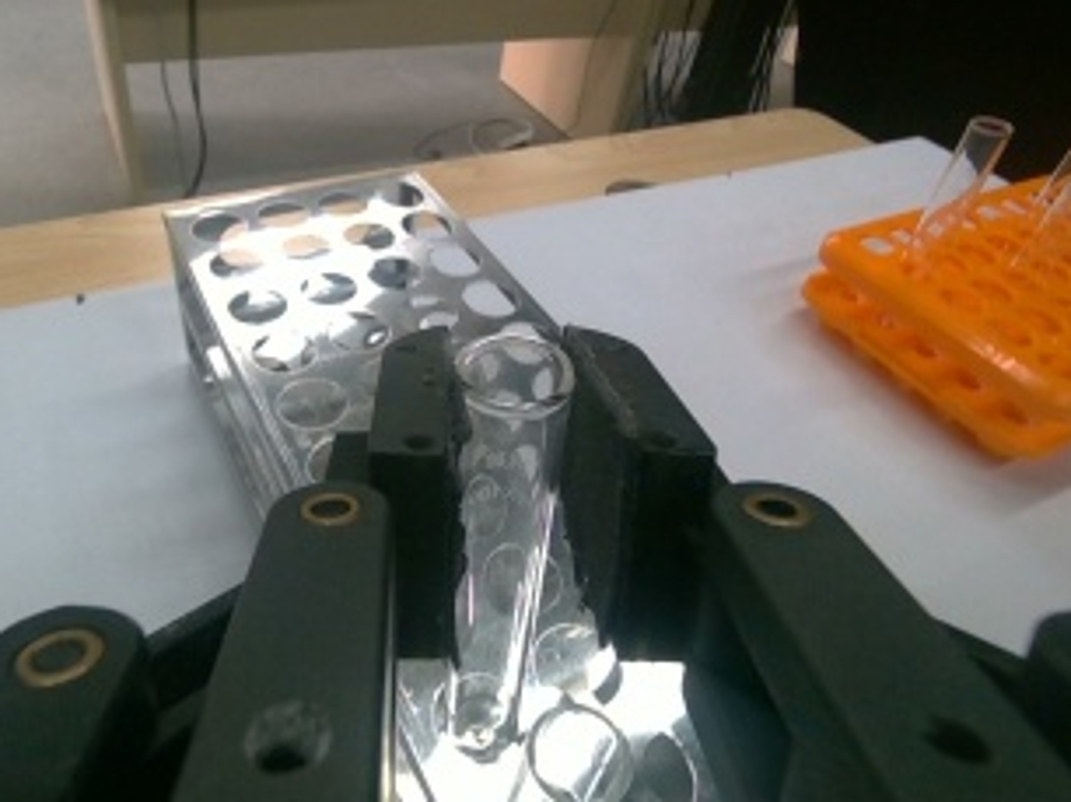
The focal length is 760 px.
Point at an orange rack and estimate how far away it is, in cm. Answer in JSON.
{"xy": [1016, 330], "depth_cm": 31.4}
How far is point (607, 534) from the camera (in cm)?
8.6
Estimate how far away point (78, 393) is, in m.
0.303
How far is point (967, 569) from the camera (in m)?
0.280
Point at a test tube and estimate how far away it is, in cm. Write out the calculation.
Location: (985, 134)
Edge pixels: (932, 243), (995, 118)
Apparent size = sqrt((995 - 932)**2 + (243 - 118)**2) = 140 px
Physical size ~ 5.8 cm
Distance = focal length * physical size / apparent size = 760 * 5.8 / 140 = 31.5 cm
